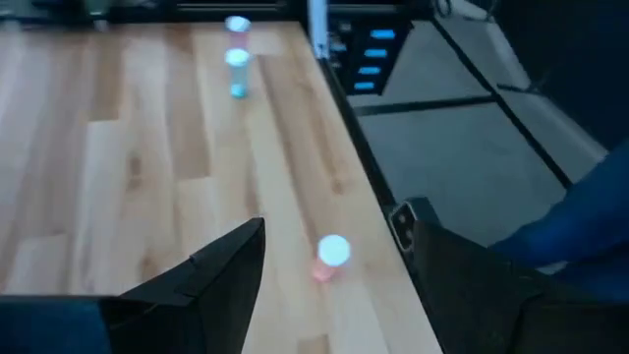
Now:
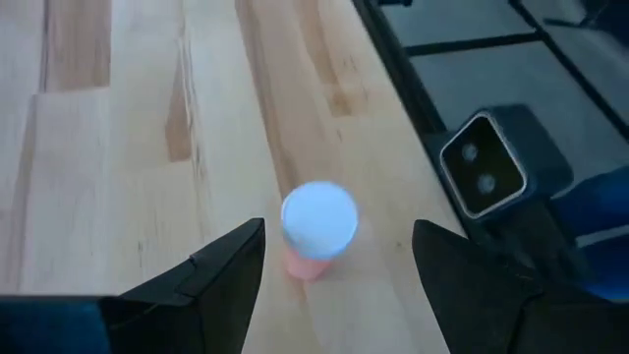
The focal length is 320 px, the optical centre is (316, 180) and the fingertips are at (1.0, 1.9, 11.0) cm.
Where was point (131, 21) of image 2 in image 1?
[217, 140]
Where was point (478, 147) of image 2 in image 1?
[405, 217]
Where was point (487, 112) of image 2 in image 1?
[408, 202]
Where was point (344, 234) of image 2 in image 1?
[345, 256]
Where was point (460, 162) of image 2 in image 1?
[398, 223]
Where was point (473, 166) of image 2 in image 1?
[403, 225]
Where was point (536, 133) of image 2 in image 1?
[431, 213]
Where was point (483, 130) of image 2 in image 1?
[407, 209]
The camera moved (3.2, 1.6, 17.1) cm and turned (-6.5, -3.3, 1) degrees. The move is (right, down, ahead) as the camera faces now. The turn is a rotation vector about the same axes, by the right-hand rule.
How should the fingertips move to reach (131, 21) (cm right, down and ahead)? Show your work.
Match in image 1: (217, 140)
Lens distortion: small
With the camera's turn undone = (217, 140) rotated by (6.5, 3.3, -1) degrees = (234, 105)
Shift in x = 234 − 131 = 103 px
Pixels from centre = 234 − 316 = -82 px
Depth = (focal length × move right − pixels from centre × move ahead) / shift = (320 × 3.2 − (-82) × 17.1) / 103 = (1024 − (-1402.2)) / 103 = 2426.2 / 103 = 23.6 cm
Right of the camera ≈ -13.9 cm
Down from the camera ≈ -12.0 cm
From the fingertips = (right, down, depth) − fingertips = (-13.9, -12.0, 23.6) − (1.0, 1.9, 11.0) = (-14.9, -13.9, 12.6) cm
Between the fingers? no
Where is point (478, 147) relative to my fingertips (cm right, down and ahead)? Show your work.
Match in image 1: (405, 217)
Lens distortion: small
With the camera's turn undone = (405, 217) rotated by (6.5, 3.3, -1) degrees = (425, 179)
Shift in x = 425 − 478 = -53 px
Pixels from centre = 425 − 316 = 109 px
Depth = (focal length × move right − pixels from centre × move ahead) / shift = (320 × 3.2 − 109 × 17.1) / (-53) = (1024 − 1863.9) / (-53) = -839.9 / (-53) = 15.8 cm
Right of the camera = (x − centre x) × depth / focal length = (478 − 316) × 15.8 / 320 = 8.0 cm
Down from the camera = (y − centre y) × depth / focal length = (147 − 180) × 15.8 / 320 = -1.6 cm
From the fingertips = (right, down, depth) − fingertips = (8.0, -1.6, 15.8) − (1.0, 1.9, 11.0) = (7.0, -3.5, 4.8) cm
Between the fingers? no
